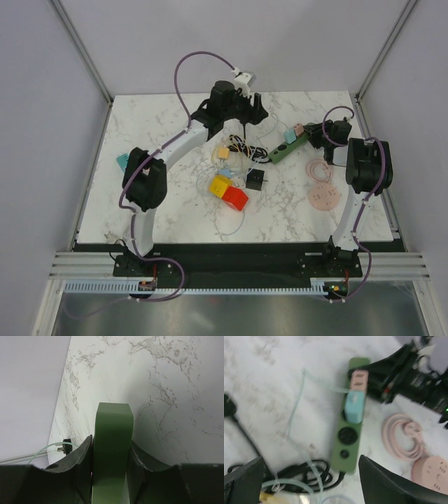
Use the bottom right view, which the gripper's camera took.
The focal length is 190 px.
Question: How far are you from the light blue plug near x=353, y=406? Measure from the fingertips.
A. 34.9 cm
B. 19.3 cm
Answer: B. 19.3 cm

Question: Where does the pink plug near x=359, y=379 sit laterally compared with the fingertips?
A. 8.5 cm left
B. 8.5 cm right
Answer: B. 8.5 cm right

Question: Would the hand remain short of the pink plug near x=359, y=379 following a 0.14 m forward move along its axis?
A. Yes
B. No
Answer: A. Yes

